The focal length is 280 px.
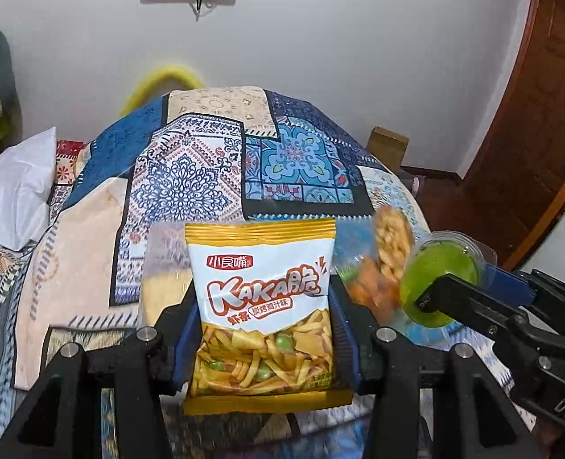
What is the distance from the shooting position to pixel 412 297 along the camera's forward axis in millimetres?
132

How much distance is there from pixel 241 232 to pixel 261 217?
0.965ft

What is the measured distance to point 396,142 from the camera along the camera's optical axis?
119.9 centimetres

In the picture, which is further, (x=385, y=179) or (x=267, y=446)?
(x=385, y=179)

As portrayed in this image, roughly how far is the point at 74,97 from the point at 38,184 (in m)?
0.786

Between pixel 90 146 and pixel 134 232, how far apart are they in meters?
0.381

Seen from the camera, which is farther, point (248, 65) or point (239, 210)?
point (248, 65)

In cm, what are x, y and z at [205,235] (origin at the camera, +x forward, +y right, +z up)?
(10.2, -2.9, -0.3)

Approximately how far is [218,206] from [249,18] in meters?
1.022

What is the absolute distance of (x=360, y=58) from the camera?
1.145 meters

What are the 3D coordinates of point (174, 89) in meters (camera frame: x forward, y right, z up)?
(1.074, -0.494, 0.641)

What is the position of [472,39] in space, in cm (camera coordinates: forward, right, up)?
(107.3, 121.4, 114.0)

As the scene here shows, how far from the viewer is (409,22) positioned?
100.2 centimetres

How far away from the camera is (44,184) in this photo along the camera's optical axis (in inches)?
19.75

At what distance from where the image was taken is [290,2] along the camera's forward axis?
88.9 cm

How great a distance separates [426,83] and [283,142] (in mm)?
1381

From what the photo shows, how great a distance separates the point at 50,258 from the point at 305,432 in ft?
1.122

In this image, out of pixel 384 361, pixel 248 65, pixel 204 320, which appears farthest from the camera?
pixel 248 65

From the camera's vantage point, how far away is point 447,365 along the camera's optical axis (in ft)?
0.221

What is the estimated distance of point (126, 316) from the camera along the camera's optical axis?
0.235 m

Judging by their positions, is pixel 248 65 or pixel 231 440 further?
pixel 248 65

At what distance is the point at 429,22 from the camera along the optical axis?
100.5 centimetres

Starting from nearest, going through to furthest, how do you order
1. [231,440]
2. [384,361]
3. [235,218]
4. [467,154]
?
1. [384,361]
2. [231,440]
3. [235,218]
4. [467,154]
